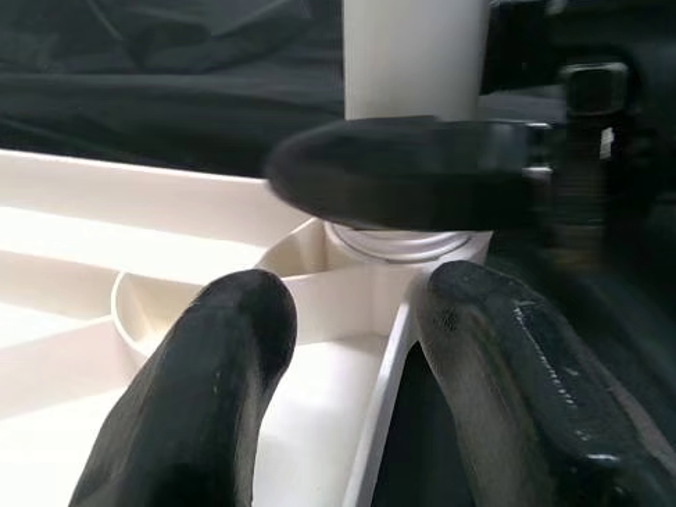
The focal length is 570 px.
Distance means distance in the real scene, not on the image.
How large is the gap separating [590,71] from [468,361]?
7.5cm

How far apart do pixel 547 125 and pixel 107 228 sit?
0.512 ft

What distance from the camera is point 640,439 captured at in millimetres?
58

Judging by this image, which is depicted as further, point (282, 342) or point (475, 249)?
point (475, 249)

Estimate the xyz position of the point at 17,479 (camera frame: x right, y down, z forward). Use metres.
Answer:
(-0.086, 0.061, 0.145)

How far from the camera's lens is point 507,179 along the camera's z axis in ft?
0.376

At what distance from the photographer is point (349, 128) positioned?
0.128 m

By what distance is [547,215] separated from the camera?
0.119 meters

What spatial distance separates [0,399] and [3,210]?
0.292 ft

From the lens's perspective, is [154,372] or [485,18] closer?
[154,372]

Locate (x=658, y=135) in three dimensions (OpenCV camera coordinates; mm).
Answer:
(66, -24, 120)

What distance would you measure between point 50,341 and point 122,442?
0.114 m

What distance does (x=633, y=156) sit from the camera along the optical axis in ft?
0.403

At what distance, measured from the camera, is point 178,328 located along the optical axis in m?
0.073

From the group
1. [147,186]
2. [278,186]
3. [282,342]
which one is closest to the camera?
[282,342]

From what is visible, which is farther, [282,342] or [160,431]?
[282,342]

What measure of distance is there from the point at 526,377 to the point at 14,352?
147mm

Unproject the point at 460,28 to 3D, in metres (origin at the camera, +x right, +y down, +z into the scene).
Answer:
(0.026, -0.048, 0.122)

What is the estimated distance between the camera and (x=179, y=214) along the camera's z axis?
0.192 meters

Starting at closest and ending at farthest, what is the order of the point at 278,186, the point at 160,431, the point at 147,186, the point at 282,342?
1. the point at 160,431
2. the point at 282,342
3. the point at 278,186
4. the point at 147,186

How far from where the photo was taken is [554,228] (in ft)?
0.400

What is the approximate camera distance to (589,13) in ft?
0.395
